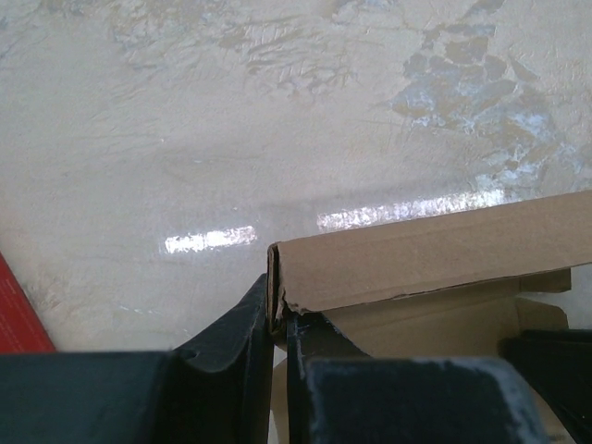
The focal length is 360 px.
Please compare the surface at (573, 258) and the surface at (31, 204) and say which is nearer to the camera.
The surface at (573, 258).
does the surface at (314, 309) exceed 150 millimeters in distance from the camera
No.
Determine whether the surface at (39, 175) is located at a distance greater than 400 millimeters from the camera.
No.
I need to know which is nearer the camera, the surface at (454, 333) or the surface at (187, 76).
The surface at (454, 333).
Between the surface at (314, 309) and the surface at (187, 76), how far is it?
Approximately 214 millimeters.
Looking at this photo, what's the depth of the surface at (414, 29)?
Approximately 244 millimeters.
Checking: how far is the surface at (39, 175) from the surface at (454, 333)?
Approximately 277 millimeters.
